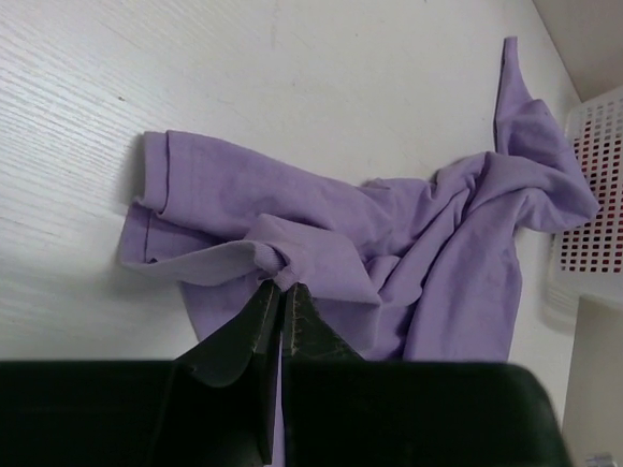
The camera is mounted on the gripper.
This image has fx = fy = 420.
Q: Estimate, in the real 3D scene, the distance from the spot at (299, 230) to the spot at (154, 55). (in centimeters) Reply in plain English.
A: Approximately 11.9 centimetres.
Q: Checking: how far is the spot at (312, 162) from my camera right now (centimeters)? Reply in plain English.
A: Around 29.4 centimetres.
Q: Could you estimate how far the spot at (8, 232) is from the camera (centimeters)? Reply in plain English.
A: Estimated at 17.3 centimetres.
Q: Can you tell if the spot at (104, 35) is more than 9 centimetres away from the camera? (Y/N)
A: Y
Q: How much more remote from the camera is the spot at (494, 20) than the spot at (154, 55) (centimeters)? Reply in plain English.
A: 26.7 centimetres.
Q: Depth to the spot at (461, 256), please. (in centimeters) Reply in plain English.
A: Its depth is about 39.1 centimetres.
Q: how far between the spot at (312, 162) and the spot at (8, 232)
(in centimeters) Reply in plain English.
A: ~18.3 centimetres
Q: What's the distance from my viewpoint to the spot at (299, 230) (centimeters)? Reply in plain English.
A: It's about 23.9 centimetres away.
